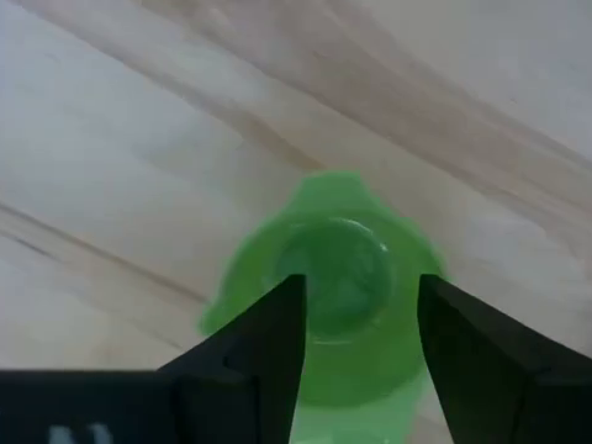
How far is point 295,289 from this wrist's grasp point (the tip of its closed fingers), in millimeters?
24

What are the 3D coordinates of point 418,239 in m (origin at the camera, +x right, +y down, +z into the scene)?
(0.043, 0.006, 0.136)

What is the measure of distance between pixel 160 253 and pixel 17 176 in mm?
52

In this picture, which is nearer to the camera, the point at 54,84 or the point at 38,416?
the point at 38,416

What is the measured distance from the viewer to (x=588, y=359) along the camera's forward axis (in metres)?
0.060

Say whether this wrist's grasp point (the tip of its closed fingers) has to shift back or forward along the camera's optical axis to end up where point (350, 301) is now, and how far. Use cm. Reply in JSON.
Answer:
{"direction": "forward", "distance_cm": 3.2}

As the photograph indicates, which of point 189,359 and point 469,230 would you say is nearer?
point 189,359

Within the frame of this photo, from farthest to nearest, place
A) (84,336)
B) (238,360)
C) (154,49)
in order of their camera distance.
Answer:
(84,336)
(154,49)
(238,360)

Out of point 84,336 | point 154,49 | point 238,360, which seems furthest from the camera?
point 84,336

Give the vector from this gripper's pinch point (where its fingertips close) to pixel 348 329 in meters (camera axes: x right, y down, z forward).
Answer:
(-0.001, 0.019, 0.034)

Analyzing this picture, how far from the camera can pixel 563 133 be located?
130 mm

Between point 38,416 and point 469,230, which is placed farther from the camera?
point 469,230

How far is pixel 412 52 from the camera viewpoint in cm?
12.6

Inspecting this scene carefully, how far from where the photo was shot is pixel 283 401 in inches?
3.07

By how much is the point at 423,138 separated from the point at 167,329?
11.4 centimetres

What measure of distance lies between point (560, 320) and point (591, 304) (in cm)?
1.3

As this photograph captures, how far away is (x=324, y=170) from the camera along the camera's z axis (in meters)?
0.136

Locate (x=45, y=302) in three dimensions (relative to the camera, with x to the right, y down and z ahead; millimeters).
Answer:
(-89, 29, 149)

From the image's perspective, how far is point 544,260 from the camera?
140mm

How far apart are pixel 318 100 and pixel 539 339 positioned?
9.5 cm

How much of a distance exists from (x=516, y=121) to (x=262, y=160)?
8.7cm

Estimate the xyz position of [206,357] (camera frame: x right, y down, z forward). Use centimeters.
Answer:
(-1.4, 2.1, 6.4)

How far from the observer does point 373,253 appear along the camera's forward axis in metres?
0.138

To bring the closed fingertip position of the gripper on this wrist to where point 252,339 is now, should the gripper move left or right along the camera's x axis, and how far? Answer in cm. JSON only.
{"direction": "left", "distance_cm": 2.7}

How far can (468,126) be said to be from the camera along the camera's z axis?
0.428 ft

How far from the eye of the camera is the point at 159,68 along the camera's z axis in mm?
130

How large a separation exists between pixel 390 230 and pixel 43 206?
0.118 meters
